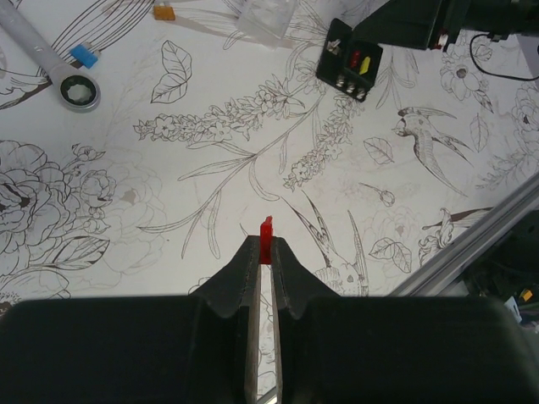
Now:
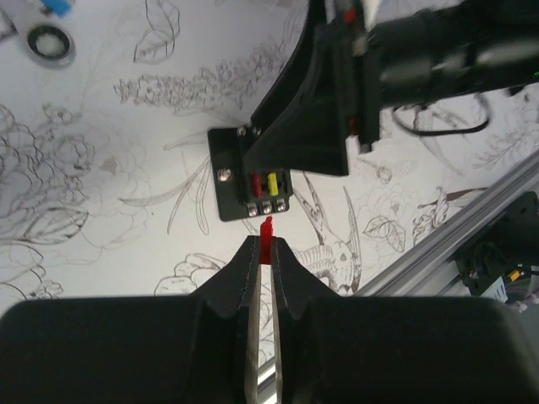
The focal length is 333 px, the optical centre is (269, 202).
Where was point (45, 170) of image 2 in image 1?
[72, 202]
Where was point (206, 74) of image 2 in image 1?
[216, 110]
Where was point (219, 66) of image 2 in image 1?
[227, 103]
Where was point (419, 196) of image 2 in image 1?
[423, 218]
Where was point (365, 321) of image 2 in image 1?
on the gripper
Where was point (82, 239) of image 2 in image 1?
[104, 264]
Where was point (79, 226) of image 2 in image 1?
[101, 253]
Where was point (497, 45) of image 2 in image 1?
moved
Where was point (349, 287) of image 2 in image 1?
hidden
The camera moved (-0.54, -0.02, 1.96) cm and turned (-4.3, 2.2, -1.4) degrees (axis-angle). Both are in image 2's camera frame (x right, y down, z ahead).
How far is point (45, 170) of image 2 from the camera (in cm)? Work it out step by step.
In image 1: (72, 202)
Lens distortion: small
With the camera's turn undone = (72, 202) rotated by (4.3, -2.2, 1.4) degrees = (54, 172)
Disparity in x = 54 - 45 = 9 px, too small to triangulate
Depth ≈ 24.8 cm
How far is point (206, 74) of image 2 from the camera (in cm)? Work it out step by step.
In image 1: (216, 110)
Lens distortion: small
With the camera's turn undone = (216, 110) rotated by (4.3, -2.2, 1.4) degrees = (204, 80)
Disparity in y = 80 - 74 = 6 px, too small to triangulate
Depth ≈ 30.2 cm
